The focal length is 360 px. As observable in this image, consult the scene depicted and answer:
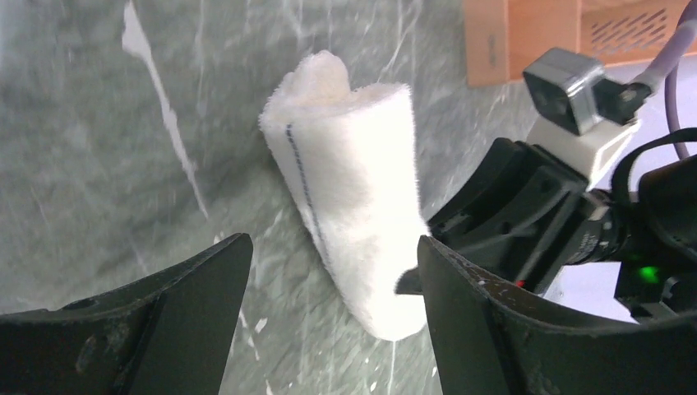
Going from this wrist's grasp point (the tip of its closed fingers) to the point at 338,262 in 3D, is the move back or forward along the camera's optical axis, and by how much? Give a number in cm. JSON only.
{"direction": "forward", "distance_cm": 7.0}

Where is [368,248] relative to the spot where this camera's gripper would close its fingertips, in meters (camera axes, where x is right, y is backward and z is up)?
(0.018, -0.059, -0.011)

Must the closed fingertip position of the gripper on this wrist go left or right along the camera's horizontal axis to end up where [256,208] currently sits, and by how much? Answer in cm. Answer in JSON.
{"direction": "left", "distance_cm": 4.7}

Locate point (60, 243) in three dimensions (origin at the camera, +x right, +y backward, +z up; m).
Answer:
(-0.115, -0.141, -0.018)

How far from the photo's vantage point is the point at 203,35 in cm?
17.4

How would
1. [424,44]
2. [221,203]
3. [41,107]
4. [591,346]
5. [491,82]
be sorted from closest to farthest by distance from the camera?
[591,346] → [41,107] → [221,203] → [424,44] → [491,82]

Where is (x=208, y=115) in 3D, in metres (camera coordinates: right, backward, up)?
(-0.071, -0.180, 0.043)

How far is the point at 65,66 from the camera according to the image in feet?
0.45

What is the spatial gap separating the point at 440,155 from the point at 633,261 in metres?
0.17

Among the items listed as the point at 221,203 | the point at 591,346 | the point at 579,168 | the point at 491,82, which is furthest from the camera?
the point at 491,82

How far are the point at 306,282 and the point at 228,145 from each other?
0.339 feet

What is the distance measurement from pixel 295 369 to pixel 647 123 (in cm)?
63.4

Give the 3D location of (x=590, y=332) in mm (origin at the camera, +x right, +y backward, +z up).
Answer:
(31, -44, -17)

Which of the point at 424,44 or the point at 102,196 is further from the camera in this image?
the point at 424,44

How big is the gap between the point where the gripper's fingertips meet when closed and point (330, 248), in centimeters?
6.6

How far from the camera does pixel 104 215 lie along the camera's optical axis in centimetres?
15.1

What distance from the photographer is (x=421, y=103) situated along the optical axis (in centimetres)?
31.5

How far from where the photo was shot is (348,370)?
27.7 centimetres

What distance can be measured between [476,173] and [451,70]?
0.15 m

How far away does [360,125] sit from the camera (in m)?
0.16

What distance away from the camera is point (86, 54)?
142mm

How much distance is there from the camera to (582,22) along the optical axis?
53.7 cm

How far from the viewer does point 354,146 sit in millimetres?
167

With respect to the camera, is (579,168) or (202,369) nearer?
(202,369)

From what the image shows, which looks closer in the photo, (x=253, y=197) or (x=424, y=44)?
(x=253, y=197)

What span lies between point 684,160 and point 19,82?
0.34 meters

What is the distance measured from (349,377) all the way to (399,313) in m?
0.08
